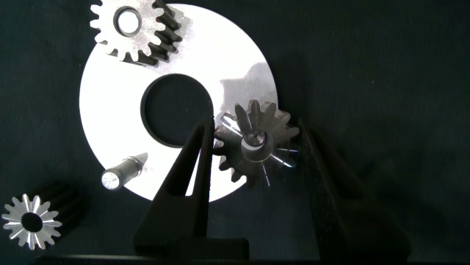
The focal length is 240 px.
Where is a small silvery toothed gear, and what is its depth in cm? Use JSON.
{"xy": [255, 133], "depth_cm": 11.4}
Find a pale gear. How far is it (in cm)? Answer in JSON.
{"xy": [28, 209], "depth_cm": 16.1}
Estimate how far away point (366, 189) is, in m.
0.080
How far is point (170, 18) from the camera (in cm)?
13.5
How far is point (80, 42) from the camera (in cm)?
16.1
